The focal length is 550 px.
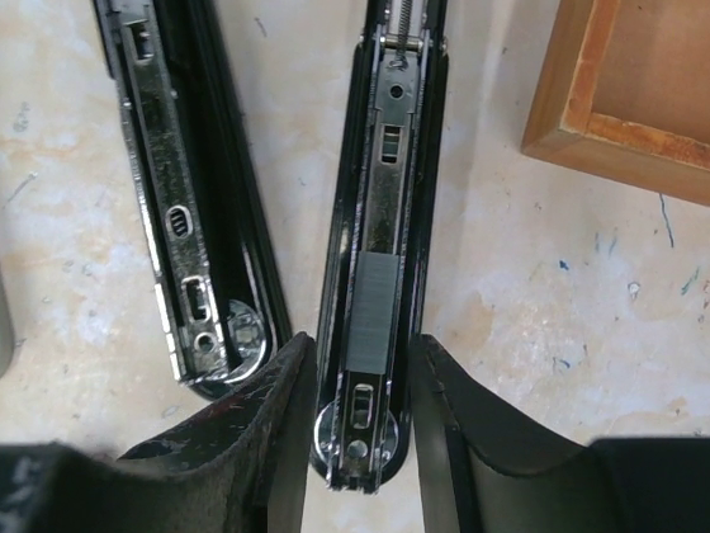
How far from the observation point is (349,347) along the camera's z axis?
162mm

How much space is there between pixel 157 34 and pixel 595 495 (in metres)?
0.169

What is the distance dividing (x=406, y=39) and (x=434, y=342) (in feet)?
0.290

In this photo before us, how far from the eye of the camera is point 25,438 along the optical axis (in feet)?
0.675

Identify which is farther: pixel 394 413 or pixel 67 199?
pixel 67 199

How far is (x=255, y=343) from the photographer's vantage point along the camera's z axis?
0.175 metres

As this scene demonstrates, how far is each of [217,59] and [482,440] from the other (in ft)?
0.511

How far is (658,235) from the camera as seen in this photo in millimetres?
183

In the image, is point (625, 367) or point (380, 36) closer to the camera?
point (380, 36)

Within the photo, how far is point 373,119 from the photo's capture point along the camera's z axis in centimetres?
15.9

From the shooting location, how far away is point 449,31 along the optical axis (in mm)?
185

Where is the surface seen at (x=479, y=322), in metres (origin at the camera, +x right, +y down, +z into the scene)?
(0.044, 0.020, 0.190)

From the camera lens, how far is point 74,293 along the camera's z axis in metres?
0.201

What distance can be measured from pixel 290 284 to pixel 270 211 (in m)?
0.027

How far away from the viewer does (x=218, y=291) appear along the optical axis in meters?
0.166

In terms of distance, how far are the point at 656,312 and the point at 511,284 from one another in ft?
0.168

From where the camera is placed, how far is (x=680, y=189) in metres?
0.167

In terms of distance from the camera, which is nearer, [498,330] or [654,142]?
[654,142]

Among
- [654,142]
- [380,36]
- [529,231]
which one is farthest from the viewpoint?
[529,231]

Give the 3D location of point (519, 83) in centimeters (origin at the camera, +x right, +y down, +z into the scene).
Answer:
(5.6, -6.2, 18.4)

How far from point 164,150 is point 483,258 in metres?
0.109

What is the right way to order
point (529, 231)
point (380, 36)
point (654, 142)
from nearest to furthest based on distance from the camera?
point (654, 142), point (380, 36), point (529, 231)

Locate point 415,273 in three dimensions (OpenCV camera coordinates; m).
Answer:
(0.018, 0.002, 0.166)
